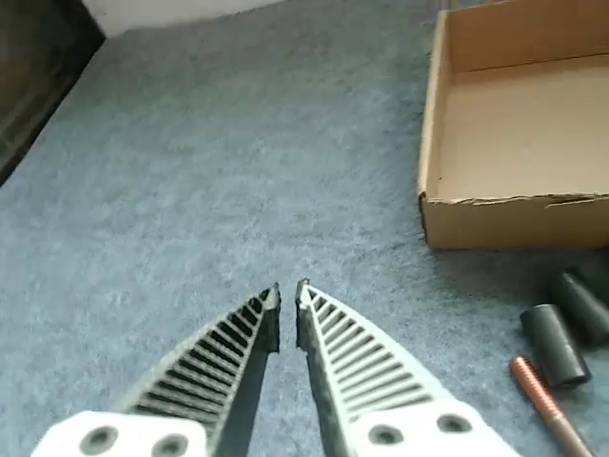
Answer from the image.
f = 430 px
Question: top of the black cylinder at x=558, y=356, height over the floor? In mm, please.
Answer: About 16 mm

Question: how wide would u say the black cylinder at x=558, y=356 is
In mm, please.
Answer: About 18 mm

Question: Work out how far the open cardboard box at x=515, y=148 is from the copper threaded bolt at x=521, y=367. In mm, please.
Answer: About 136 mm

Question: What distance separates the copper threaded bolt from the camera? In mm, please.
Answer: About 194 mm

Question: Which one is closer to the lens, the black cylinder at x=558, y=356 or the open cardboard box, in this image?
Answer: The black cylinder

